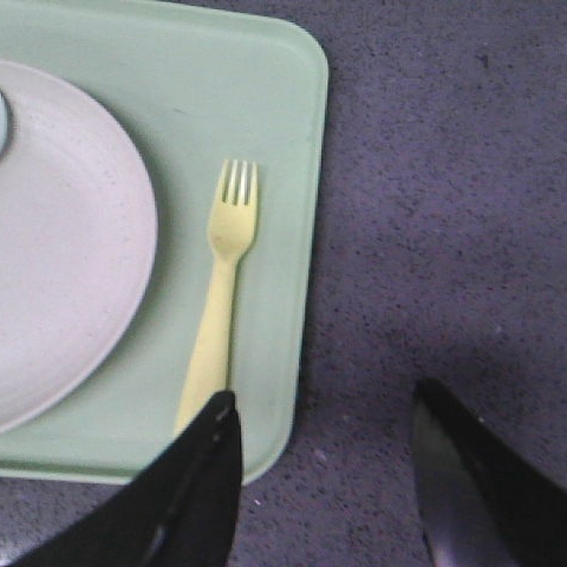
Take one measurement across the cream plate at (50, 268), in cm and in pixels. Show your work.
Real size ≈ 16.9 cm
Opposite edges: (51, 76), (51, 405)
Apparent size = 405 - 76 = 329 px
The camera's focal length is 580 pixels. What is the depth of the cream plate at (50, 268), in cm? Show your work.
Distance from the camera = focal length × real size / apparent size = 580 × 16.9 / 329 = 29.8 cm
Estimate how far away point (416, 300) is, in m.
0.325
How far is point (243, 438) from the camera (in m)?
0.289
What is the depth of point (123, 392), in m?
0.291
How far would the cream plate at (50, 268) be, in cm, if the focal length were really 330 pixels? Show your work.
Distance from the camera = focal length × real size / apparent size = 330 × 16.9 / 329 = 17.0 cm
